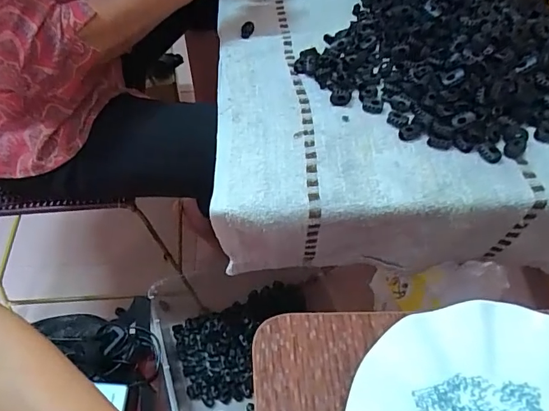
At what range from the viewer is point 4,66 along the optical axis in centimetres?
43.8

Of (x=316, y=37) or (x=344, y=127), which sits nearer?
(x=344, y=127)

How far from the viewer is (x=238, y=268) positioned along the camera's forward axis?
1.729 feet

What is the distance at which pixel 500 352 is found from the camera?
0.308 metres

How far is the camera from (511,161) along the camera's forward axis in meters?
0.466

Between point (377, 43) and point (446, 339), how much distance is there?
378 millimetres

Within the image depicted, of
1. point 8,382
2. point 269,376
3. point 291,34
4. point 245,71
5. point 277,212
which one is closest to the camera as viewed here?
point 8,382

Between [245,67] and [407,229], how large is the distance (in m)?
0.264

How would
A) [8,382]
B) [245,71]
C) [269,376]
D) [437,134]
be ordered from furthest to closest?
[245,71] → [437,134] → [269,376] → [8,382]

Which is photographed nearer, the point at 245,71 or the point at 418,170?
the point at 418,170

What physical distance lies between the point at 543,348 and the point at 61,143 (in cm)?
52.9

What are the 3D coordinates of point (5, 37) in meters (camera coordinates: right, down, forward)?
(-0.271, -0.170, 0.415)

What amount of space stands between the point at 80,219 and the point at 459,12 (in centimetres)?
104.2

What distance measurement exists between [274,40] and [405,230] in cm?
29.2

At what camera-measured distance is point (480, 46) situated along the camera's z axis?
494 mm

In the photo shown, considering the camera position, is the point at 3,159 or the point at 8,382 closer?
the point at 8,382

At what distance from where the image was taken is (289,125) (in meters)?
0.496

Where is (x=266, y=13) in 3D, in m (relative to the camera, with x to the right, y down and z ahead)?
(-0.014, -0.273, 0.634)

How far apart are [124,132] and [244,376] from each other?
47.5 centimetres

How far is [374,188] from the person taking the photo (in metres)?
0.442

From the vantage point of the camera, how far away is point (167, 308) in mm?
852

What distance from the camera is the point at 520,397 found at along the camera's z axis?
0.298 m

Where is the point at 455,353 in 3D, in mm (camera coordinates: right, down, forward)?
(111, 93, 307)
